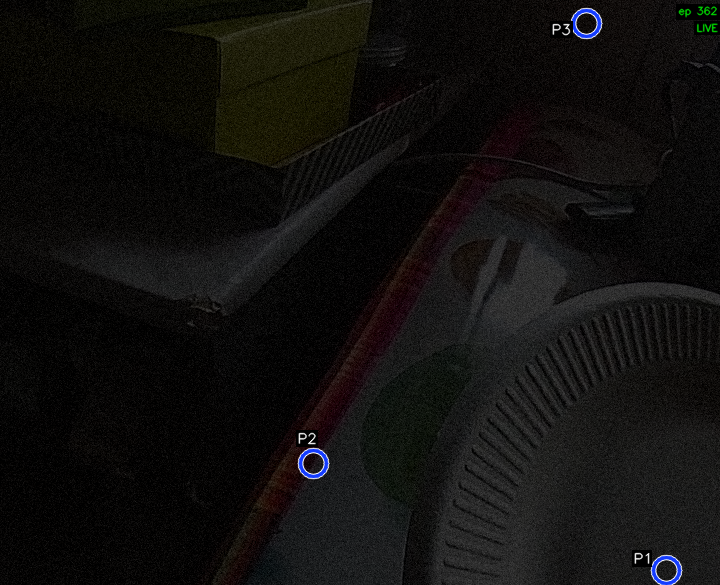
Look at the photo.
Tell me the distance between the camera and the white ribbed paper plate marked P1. 12.9 centimeters.
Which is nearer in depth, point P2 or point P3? Point P2.
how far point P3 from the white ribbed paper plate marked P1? 59.3 centimeters.
